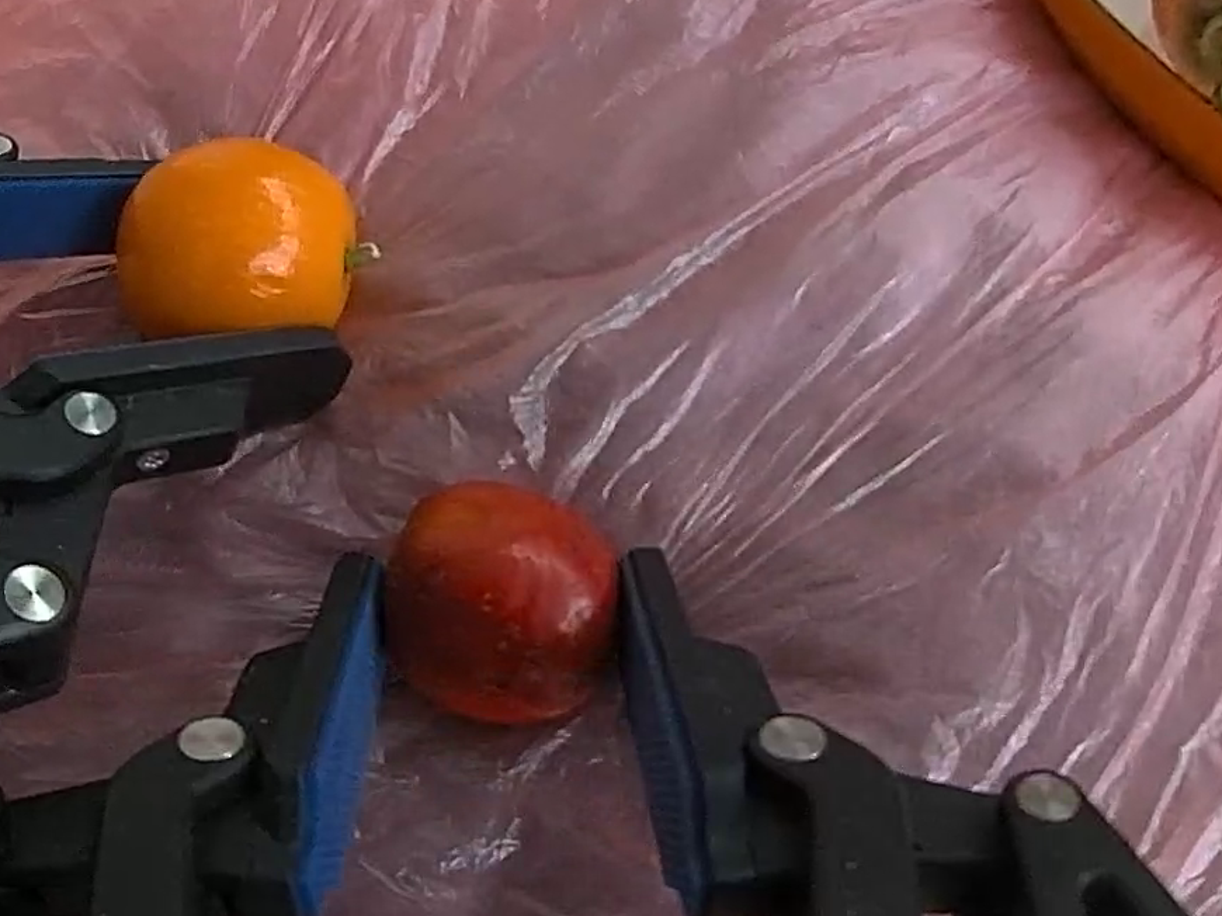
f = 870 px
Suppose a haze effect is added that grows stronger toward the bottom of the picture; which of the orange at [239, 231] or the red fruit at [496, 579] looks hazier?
The red fruit
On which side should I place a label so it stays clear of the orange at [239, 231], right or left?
Right
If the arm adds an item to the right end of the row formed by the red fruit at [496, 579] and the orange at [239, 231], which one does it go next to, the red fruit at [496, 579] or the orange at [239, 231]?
The red fruit
